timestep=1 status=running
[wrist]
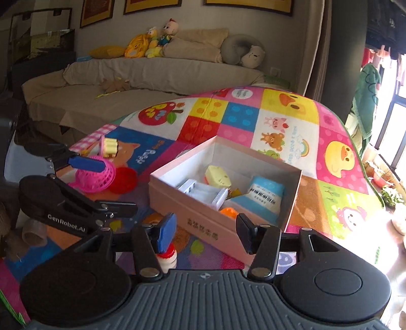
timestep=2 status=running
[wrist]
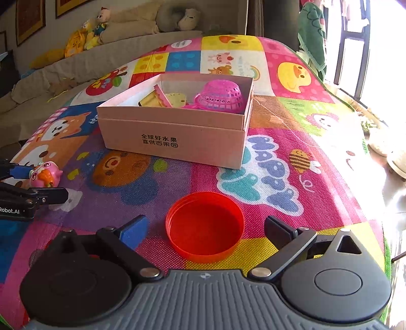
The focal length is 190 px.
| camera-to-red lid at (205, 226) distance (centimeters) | 14 |
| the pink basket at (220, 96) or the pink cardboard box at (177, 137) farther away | pink basket |
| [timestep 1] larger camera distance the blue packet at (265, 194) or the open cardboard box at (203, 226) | blue packet |
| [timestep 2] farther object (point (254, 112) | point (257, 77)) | point (257, 77) |
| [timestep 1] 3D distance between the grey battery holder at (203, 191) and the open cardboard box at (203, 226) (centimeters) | 9 |
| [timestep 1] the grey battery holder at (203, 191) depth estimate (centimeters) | 33 |
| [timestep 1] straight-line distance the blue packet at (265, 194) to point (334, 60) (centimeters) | 98 |
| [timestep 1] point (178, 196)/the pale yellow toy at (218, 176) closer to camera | point (178, 196) |
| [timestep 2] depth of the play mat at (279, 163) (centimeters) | 23 |
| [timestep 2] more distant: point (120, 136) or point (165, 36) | point (165, 36) |
